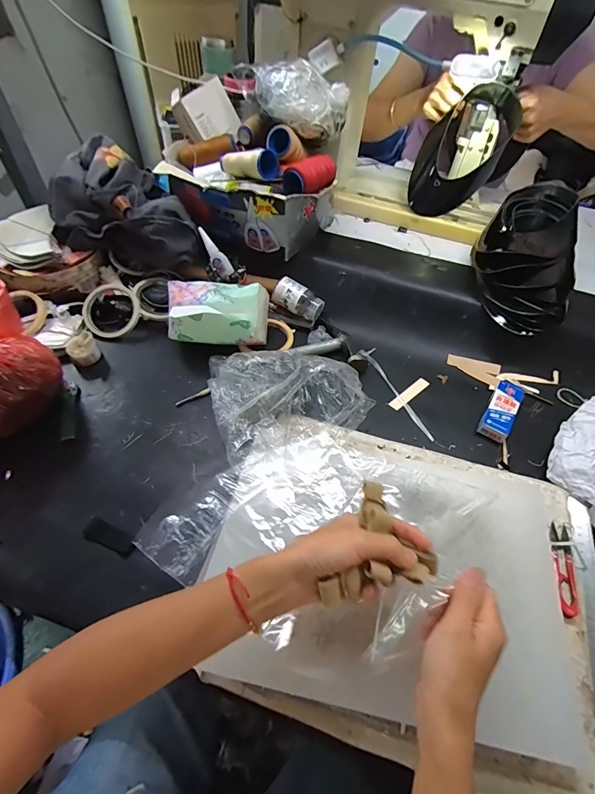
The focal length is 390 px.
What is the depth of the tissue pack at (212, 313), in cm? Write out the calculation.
Endpoints: (168, 311), (268, 315)
True size ≈ 16.1 cm
Apparent size = √((268 − 168)² + (315 − 311)²) = 100 px
Distance = focal length × true size ÷ apparent size = 390 × 16.1 ÷ 100 = 62.8 cm
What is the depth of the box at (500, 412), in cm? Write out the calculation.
Endpoints: (516, 382), (489, 439)
True size ≈ 9.6 cm
Apparent size = √((516 − 489)² + (439 − 382)²) = 63 px
Distance = focal length × true size ÷ apparent size = 390 × 9.6 ÷ 63 = 59.4 cm
